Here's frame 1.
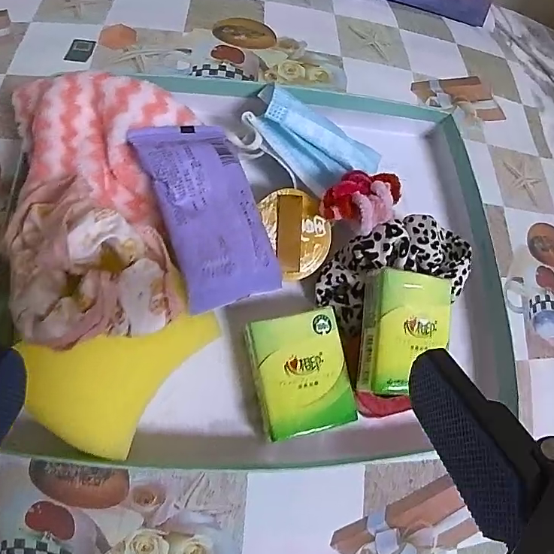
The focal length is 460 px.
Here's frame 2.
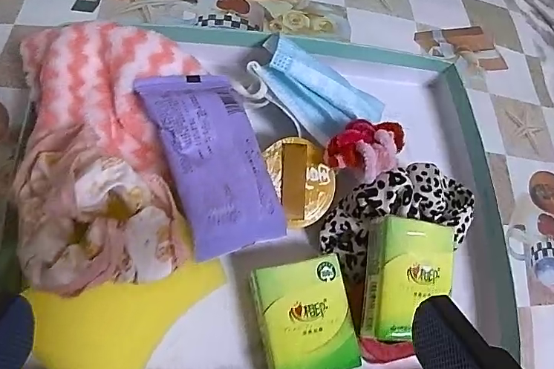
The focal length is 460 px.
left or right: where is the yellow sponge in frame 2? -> Left
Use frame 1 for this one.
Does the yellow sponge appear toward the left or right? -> Left
